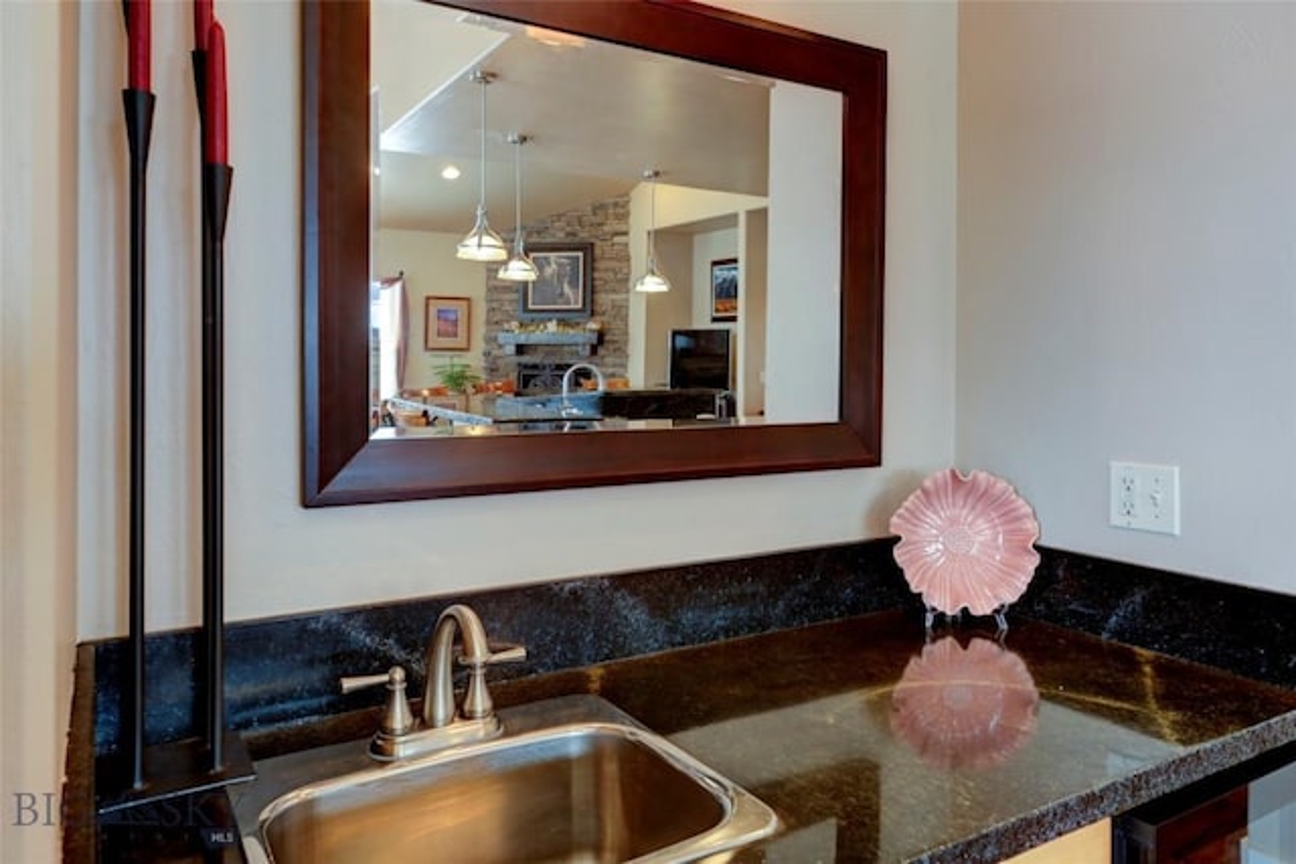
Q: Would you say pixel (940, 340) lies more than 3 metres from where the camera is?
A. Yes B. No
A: B
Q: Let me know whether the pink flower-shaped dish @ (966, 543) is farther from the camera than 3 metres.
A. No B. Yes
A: A
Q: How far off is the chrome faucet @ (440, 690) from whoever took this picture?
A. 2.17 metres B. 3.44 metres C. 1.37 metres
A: C
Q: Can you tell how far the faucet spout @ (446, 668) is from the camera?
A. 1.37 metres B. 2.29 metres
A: A
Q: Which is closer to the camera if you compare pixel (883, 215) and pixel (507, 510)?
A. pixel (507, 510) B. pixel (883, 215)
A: A
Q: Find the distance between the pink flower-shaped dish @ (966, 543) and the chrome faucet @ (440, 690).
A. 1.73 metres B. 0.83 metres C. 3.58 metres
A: B
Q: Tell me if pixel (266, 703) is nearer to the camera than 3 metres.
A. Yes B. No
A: A
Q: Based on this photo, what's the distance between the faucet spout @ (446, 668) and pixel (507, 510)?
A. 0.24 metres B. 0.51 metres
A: A
